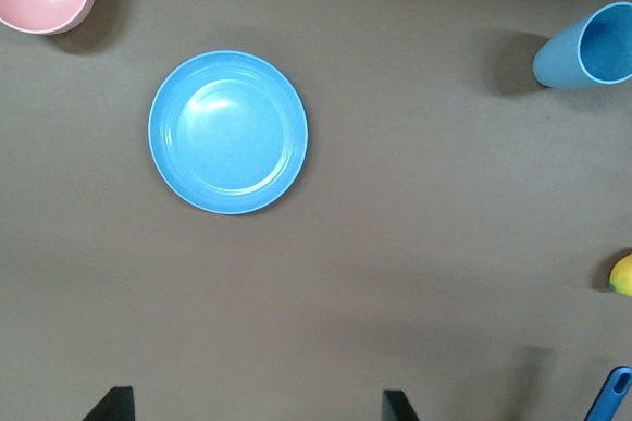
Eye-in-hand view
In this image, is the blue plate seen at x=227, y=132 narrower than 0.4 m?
yep

